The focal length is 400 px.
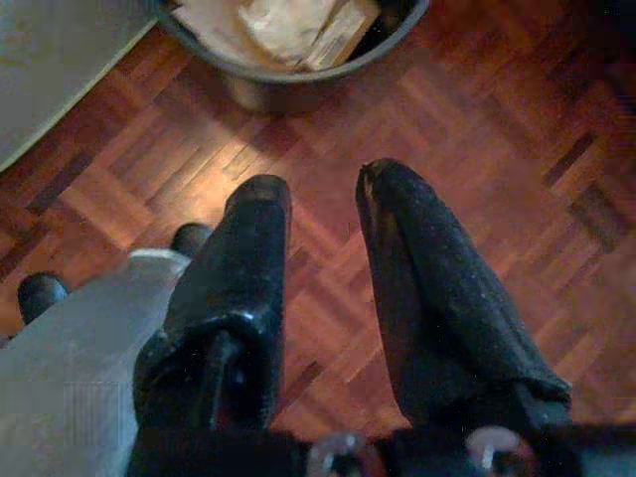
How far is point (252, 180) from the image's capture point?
0.268 feet

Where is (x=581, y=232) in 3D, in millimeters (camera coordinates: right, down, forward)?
(476, -9, 713)

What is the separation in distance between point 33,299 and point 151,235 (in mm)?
184

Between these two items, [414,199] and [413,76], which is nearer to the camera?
[414,199]

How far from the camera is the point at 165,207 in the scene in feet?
2.03

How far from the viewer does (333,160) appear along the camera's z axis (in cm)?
64.9

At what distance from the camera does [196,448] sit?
0.172ft

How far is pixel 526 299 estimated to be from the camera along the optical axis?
716mm

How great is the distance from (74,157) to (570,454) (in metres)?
0.69

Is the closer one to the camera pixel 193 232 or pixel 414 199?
pixel 414 199

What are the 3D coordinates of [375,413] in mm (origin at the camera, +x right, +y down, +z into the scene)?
(100, 301, 681)

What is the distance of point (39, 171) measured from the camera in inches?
23.41

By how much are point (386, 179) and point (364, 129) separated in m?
0.60

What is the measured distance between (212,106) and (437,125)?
36.6cm

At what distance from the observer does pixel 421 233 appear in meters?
0.07

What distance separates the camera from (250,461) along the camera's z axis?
0.166 ft

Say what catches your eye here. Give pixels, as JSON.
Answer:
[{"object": "bin", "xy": [289, 88]}]
